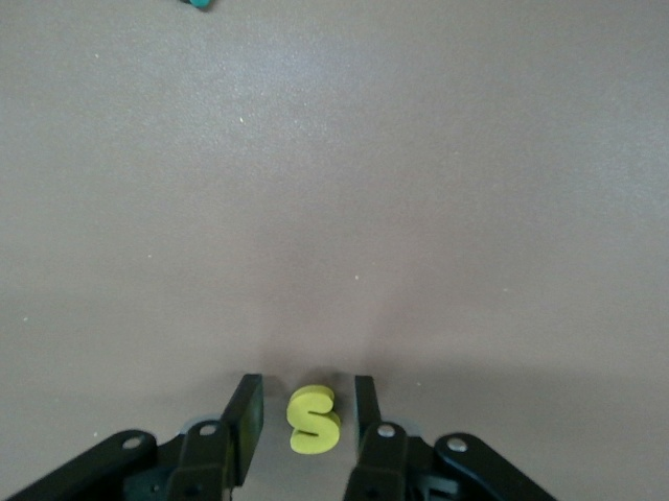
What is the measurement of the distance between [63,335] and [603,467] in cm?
22.9

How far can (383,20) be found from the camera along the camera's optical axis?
0.160m

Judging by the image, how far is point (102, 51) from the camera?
0.163 metres

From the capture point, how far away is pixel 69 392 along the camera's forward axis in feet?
0.553

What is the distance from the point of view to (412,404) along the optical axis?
6.49 inches

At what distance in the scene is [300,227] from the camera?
16.3 centimetres

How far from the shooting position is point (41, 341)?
0.168 meters

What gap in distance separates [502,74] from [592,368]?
124 mm

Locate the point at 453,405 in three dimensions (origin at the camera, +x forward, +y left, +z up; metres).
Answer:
(0.164, -0.047, -0.063)

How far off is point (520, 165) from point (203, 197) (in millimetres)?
128

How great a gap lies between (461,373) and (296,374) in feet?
0.221

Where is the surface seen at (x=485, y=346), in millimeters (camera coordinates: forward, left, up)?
(163, -60, -38)

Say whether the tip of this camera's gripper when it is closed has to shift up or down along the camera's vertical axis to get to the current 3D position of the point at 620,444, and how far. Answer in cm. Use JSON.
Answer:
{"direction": "down", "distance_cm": 1.8}

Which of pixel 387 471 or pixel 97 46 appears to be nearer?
pixel 387 471

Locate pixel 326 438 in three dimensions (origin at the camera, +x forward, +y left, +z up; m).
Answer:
(0.154, 0.004, -0.072)

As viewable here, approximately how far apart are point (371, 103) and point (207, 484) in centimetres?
13.9

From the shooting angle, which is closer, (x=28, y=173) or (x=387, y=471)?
(x=387, y=471)

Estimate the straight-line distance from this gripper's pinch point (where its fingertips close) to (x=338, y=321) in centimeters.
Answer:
3.3

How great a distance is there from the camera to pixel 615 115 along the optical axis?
0.159m

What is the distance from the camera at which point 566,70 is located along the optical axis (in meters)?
0.158

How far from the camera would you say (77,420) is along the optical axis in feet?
0.554

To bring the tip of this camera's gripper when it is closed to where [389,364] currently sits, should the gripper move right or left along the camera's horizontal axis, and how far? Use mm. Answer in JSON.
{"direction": "right", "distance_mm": 32}

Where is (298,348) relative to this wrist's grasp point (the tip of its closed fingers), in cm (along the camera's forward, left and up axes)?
(0.1, 0.5, 2.1)

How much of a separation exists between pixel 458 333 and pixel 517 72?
0.350 ft
